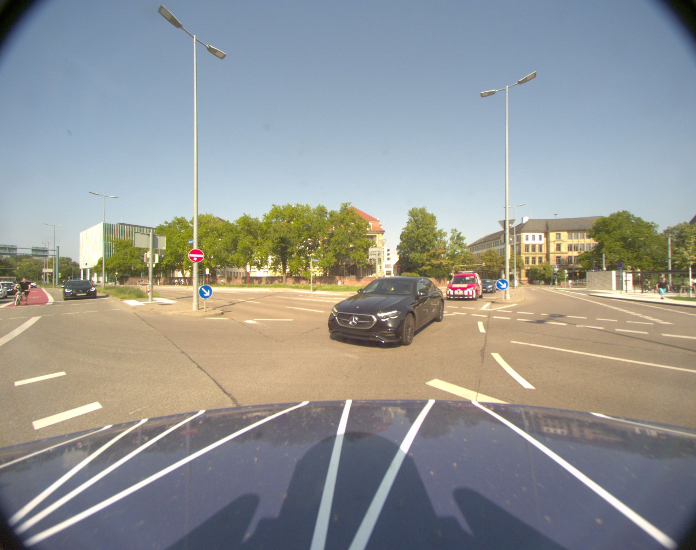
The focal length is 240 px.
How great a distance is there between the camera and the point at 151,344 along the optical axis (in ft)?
20.5

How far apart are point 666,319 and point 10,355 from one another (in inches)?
767

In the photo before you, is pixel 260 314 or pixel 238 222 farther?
pixel 238 222

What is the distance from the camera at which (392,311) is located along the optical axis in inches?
213

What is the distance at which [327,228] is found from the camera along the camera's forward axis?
5704 cm

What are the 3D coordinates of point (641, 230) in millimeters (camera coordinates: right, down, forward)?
(74312, -12059, 62064)

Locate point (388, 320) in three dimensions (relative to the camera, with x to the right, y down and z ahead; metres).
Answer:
(0.84, 0.92, 5.29)

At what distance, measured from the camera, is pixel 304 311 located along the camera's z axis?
1141 centimetres

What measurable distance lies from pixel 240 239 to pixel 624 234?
327ft

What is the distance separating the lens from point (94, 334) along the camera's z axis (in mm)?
7558

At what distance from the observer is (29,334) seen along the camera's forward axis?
306 inches

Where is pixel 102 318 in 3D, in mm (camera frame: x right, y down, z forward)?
(-10807, 1774, 10709)

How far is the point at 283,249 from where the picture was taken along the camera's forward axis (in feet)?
123

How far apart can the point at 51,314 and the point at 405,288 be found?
16945 mm

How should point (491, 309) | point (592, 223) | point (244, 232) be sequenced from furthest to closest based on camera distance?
point (592, 223)
point (244, 232)
point (491, 309)

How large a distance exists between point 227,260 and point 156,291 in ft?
144

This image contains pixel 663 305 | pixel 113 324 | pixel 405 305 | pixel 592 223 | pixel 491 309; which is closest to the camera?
pixel 405 305

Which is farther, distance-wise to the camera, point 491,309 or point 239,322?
point 491,309

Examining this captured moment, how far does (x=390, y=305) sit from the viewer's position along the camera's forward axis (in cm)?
577

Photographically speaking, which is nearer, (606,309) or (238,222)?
(606,309)

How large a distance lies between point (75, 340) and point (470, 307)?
1444 centimetres

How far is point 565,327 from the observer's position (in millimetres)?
7351

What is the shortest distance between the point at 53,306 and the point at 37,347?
1429cm
